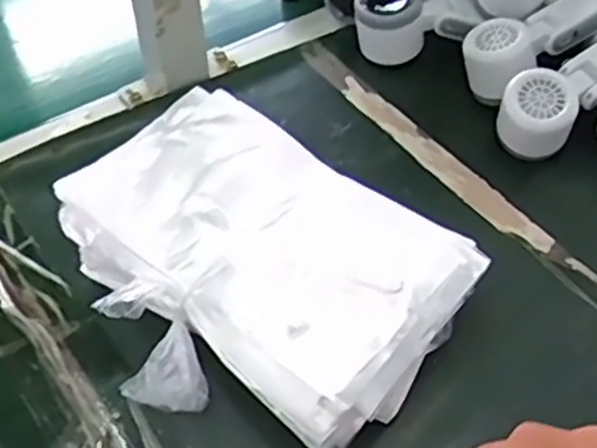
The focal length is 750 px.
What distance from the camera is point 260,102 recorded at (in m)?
0.62

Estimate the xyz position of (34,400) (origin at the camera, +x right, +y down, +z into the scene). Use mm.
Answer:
(-154, 104, 464)

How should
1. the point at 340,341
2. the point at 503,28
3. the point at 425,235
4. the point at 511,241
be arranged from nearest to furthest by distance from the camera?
the point at 340,341, the point at 425,235, the point at 511,241, the point at 503,28

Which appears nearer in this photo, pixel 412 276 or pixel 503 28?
pixel 412 276

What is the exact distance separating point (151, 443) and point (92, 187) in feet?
0.52

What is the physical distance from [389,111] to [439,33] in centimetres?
9.1

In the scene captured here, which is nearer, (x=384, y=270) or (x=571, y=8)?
(x=384, y=270)

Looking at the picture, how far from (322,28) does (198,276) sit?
13.53 inches

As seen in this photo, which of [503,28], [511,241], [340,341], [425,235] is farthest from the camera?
[503,28]

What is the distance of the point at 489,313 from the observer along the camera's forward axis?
21.00 inches

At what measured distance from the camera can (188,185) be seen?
49.0 centimetres

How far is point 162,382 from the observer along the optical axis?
450mm

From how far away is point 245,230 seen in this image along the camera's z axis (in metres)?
0.46

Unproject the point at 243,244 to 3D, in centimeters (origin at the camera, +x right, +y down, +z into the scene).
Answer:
(-3.2, 1.2, 45.5)

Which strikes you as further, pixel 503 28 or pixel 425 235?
pixel 503 28

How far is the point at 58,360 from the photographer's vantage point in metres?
0.47

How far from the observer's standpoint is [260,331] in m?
0.43

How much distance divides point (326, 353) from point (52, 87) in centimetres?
119.9

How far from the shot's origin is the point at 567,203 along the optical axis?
57.2 cm

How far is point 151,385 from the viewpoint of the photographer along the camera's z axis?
1.482 ft

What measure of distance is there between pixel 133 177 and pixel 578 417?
1.120ft

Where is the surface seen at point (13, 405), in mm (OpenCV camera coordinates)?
(-166, 106, 463)

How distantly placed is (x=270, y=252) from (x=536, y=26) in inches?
12.77
